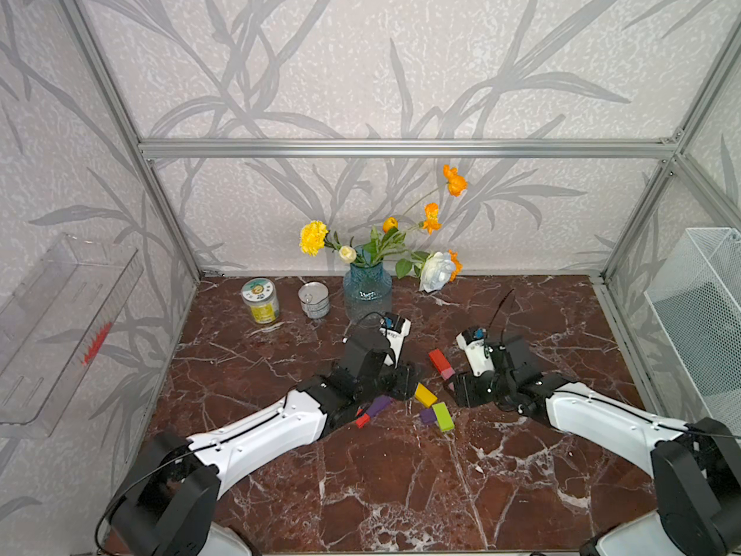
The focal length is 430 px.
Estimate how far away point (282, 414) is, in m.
0.553
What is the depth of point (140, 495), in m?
0.445
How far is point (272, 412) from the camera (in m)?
0.549
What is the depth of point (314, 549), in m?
0.790
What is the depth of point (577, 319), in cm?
113.9
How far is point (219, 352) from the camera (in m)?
1.066
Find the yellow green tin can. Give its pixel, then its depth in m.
(261, 295), 1.070 m
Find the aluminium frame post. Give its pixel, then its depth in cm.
(169, 216), 108.0 cm
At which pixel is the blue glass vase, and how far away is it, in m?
(369, 289), 1.037 m
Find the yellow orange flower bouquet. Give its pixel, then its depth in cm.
(436, 269), 85.1 cm
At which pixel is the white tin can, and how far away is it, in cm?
(313, 295), 110.7 cm
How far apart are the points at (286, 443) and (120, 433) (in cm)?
59.3
